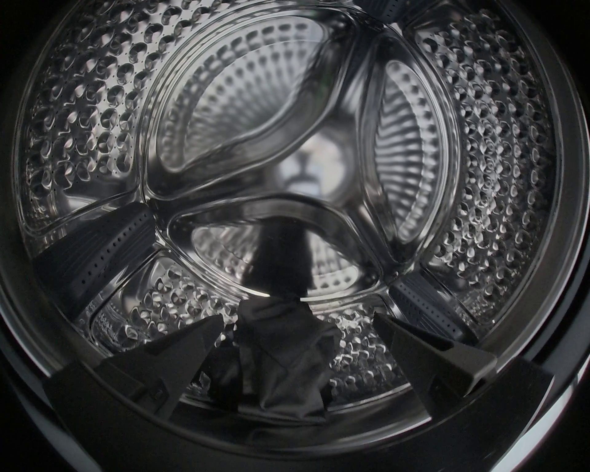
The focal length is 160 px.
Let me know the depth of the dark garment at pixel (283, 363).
0.109 m

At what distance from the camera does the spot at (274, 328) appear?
0.141 m

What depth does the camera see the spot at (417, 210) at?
0.237 m

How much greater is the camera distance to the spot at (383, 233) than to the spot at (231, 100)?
0.086 m

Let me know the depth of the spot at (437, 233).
0.231 m

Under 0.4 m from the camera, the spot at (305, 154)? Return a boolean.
True

